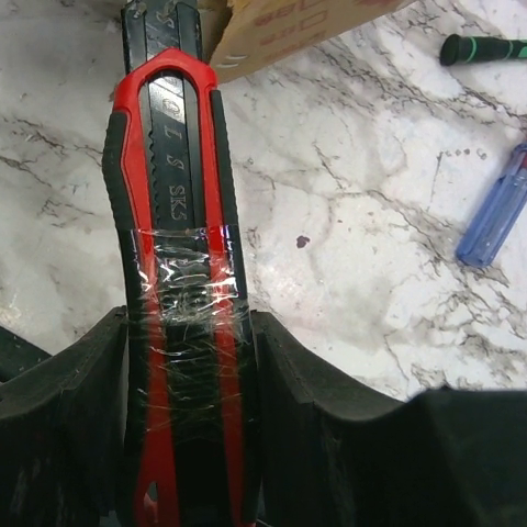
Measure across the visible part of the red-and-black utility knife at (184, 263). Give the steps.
True span ≈ 3.1 cm
Edge pixels: (123, 266), (242, 261)
Span in the image = sqrt((242 - 123)^2 + (266 - 261)^2) = 119 px
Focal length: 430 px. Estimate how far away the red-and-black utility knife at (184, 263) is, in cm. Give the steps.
Depth = focal length * true span / span in the image = 430 * 3.1 / 119 = 11.2 cm
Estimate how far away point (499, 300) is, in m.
0.317
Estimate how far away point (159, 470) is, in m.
0.089
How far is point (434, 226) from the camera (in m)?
0.302
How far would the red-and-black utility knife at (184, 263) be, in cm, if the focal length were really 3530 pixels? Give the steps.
Depth = focal length * true span / span in the image = 3530 * 3.1 / 119 = 92.0 cm
